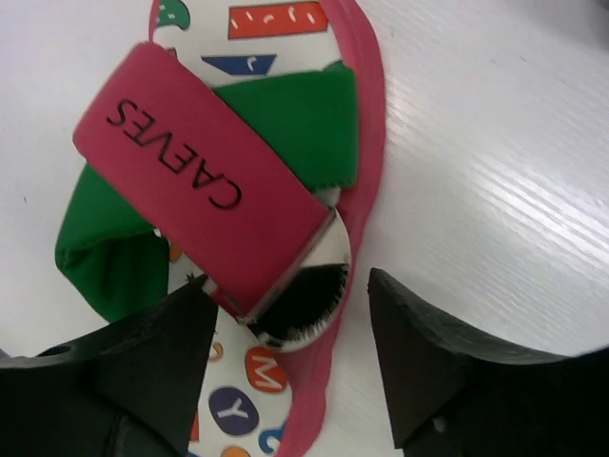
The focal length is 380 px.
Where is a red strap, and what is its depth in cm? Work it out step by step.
Position in the image: (157, 133)
Endpoints: (106, 84), (291, 265)
Size in the image = √((291 − 106)² + (265 − 84)²) = 259 px
Real size ≈ 8.1 cm
Distance from the camera = focal length × real size / size in the image = 380 × 8.1 / 259 = 11.9 cm
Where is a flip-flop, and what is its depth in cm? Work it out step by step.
Position in the image: (112, 256)
Endpoints: (73, 195), (360, 241)
Size in the image = √((360 − 73)² + (241 − 195)²) = 291 px
Real size ≈ 11.8 cm
Distance from the camera = focal length × real size / size in the image = 380 × 11.8 / 291 = 15.4 cm
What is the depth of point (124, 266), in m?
0.149
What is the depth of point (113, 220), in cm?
12.2
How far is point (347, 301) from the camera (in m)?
0.195
